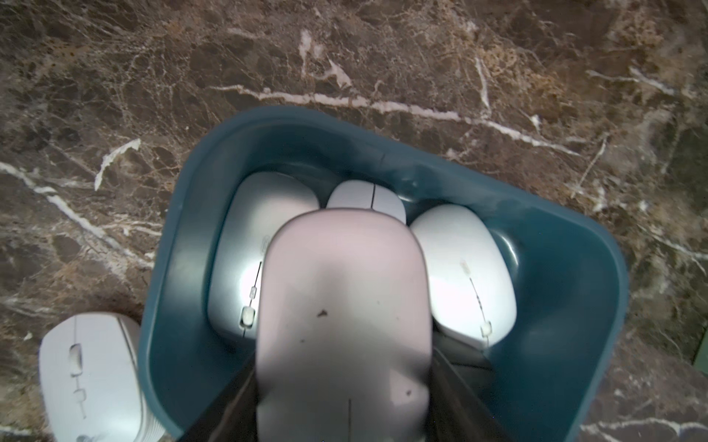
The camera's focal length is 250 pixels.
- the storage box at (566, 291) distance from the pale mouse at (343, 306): 16.7 centimeters
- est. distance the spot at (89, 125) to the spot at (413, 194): 21.2 centimeters
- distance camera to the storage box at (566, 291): 15.9 centimeters
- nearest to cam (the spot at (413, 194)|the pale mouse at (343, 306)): The pale mouse at (343, 306)
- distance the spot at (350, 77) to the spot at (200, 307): 16.7 centimeters
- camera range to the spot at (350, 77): 16.8 centimeters
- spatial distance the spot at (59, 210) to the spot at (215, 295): 11.5 centimeters
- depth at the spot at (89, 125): 15.4 centimeters
